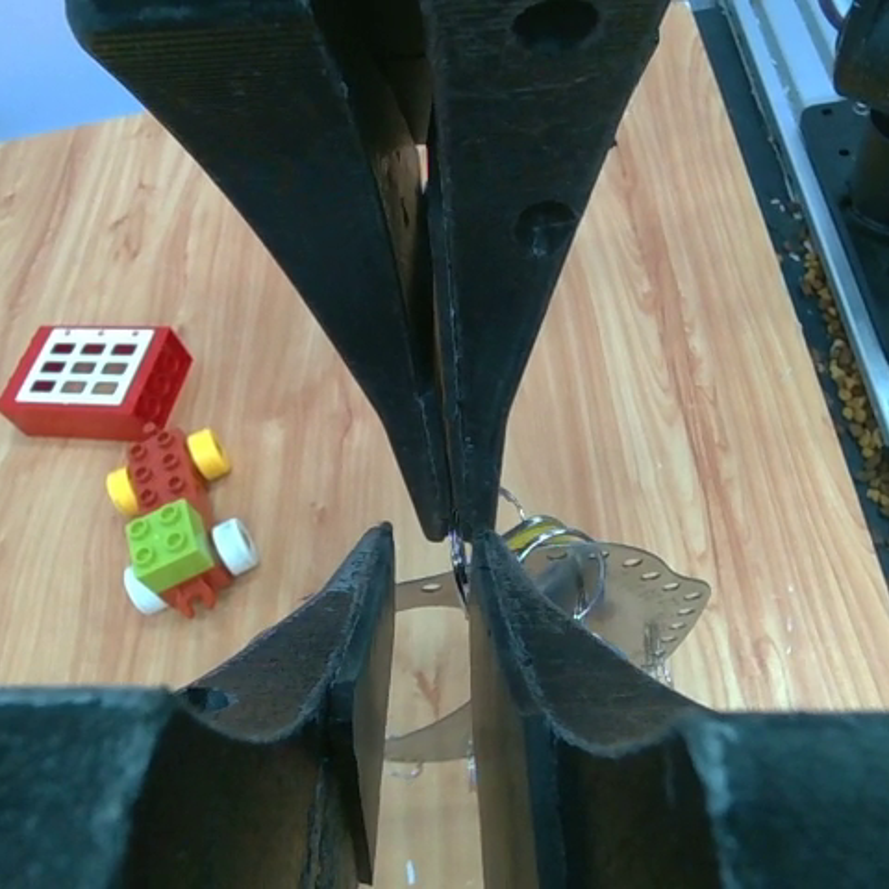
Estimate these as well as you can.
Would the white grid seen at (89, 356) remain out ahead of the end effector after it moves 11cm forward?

Yep

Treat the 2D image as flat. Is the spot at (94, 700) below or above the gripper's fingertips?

Below

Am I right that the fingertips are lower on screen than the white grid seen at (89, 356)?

Yep

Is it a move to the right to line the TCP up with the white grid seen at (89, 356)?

Nope

